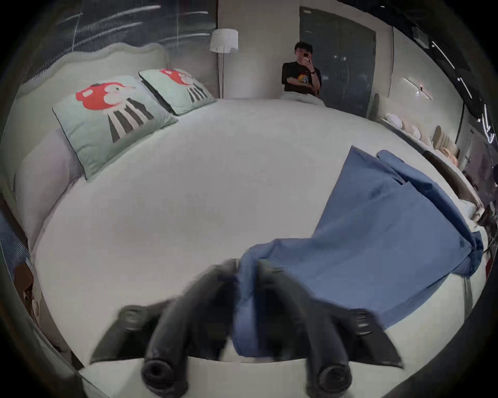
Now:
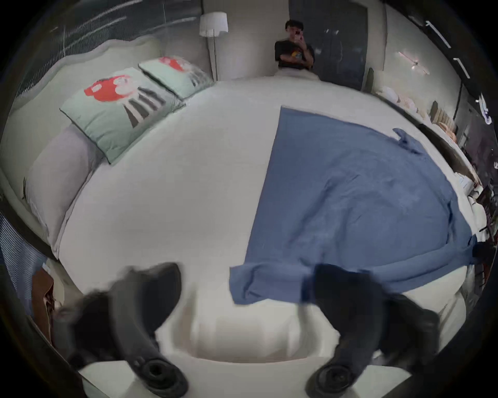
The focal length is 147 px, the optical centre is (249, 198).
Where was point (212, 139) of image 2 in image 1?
[182, 169]
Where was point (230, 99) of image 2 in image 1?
[224, 120]
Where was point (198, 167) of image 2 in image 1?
[153, 210]
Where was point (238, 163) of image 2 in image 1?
[199, 212]
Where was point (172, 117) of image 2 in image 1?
[159, 135]
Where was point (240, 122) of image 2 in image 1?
[222, 149]
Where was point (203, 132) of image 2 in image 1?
[177, 159]
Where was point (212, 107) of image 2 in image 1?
[201, 127]
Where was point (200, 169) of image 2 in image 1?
[154, 214]
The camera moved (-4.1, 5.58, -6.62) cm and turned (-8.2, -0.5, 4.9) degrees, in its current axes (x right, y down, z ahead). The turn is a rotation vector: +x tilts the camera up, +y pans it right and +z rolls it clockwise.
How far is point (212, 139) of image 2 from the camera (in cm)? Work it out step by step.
Same point in image 1: (182, 169)
Lens distortion: too large to triangulate
Depth ≈ 30.1 cm
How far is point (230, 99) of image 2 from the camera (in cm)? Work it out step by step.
Same point in image 1: (224, 120)
Lens distortion: too large to triangulate
Depth ≈ 50.2 cm
